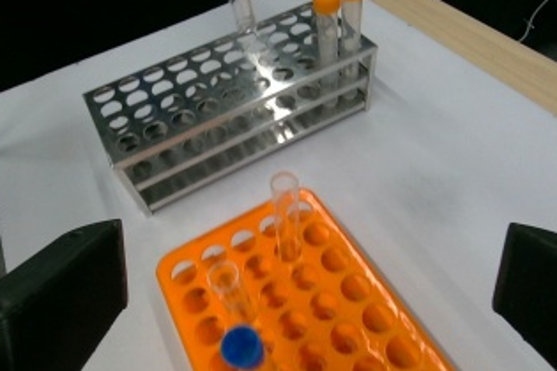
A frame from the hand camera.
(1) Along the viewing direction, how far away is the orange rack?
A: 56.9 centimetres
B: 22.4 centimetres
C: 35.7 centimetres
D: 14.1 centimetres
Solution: B
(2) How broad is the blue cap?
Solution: 1.6 centimetres.
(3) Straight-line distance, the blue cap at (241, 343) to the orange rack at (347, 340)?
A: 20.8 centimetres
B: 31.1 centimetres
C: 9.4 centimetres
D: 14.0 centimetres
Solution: C
